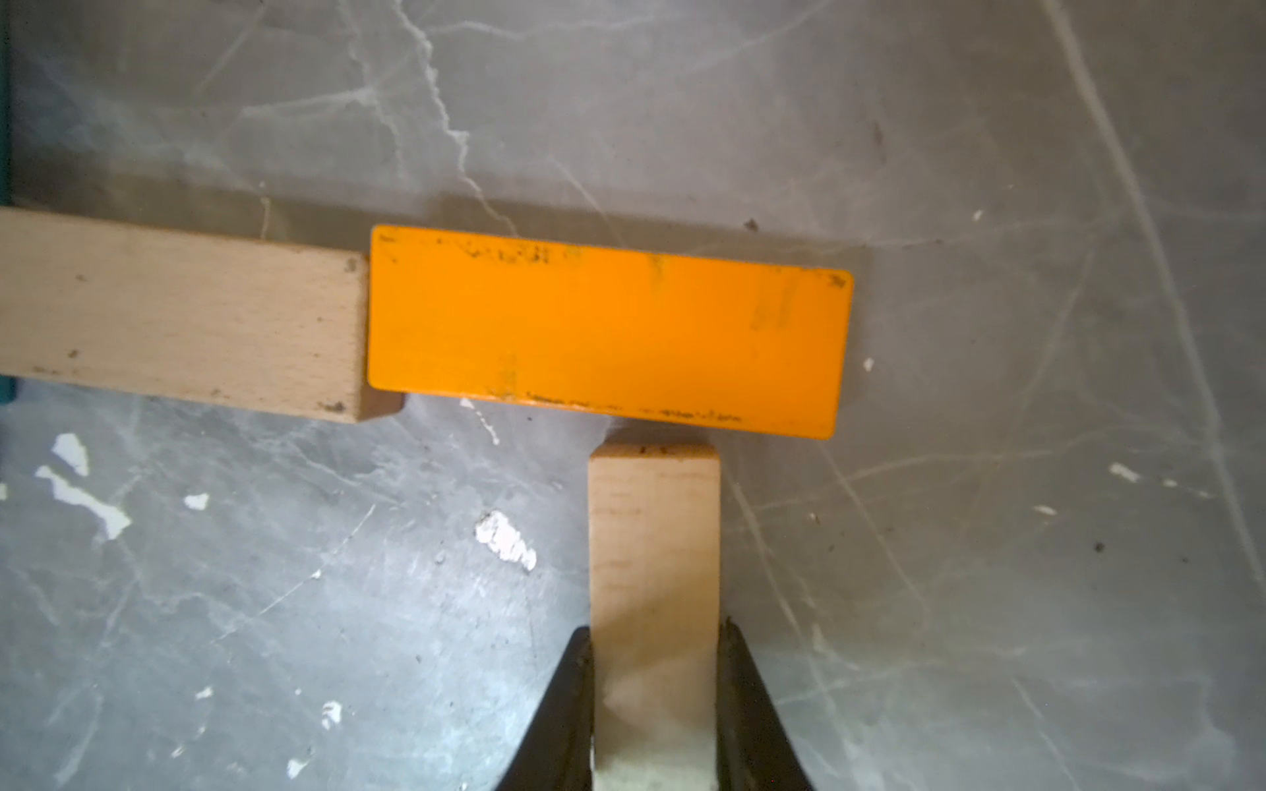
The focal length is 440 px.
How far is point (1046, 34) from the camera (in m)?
0.09
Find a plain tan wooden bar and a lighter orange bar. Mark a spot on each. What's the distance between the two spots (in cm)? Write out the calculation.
Plain tan wooden bar: at (213, 320), depth ≈ 8.4 cm
Lighter orange bar: at (701, 341), depth ≈ 8.0 cm
Offset across the image ≈ 9.2 cm
Depth offset = 8.4 − 8.0 = 0.4 cm
Distance = √(offset across the image² + depth offset²) = √(9.2² + 0.4²) = 9.2 cm
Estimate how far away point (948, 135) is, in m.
0.09
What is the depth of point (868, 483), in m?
0.10
